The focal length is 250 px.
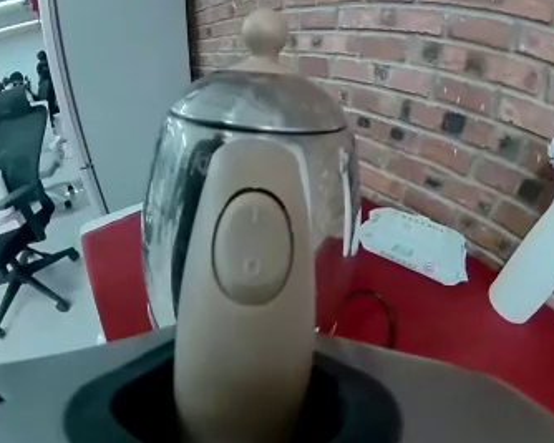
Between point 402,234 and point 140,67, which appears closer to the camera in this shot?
point 402,234

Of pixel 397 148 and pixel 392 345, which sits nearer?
pixel 392 345

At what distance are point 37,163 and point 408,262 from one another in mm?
1590

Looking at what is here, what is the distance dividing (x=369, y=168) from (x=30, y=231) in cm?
137.4

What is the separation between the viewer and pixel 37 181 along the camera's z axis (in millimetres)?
893

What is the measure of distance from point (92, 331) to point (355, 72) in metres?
1.422

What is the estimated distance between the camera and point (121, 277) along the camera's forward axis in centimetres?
37.2

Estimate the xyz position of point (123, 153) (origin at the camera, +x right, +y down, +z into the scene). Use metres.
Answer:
(-0.649, -0.286, 0.909)

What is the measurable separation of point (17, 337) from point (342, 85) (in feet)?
5.625

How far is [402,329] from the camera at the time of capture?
1.159ft

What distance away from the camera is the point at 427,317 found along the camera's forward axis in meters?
0.369

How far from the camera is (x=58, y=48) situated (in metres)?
0.534

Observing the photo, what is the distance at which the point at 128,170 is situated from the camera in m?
0.960

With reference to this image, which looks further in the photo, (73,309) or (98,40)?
(73,309)

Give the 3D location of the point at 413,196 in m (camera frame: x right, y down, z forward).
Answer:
(0.312, -0.051, 0.545)

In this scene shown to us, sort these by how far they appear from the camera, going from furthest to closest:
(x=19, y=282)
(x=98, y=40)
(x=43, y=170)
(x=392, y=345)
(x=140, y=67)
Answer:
(x=43, y=170) → (x=19, y=282) → (x=140, y=67) → (x=98, y=40) → (x=392, y=345)

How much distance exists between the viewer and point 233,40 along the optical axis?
75.5 cm

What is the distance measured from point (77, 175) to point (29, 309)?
64.74 inches

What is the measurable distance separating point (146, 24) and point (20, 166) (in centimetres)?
101.1

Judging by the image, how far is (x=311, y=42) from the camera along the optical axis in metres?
0.558

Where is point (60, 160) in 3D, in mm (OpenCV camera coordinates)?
(-1767, -482, 1545)

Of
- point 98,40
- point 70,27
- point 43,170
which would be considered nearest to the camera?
point 70,27

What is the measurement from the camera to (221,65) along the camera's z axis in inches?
34.03
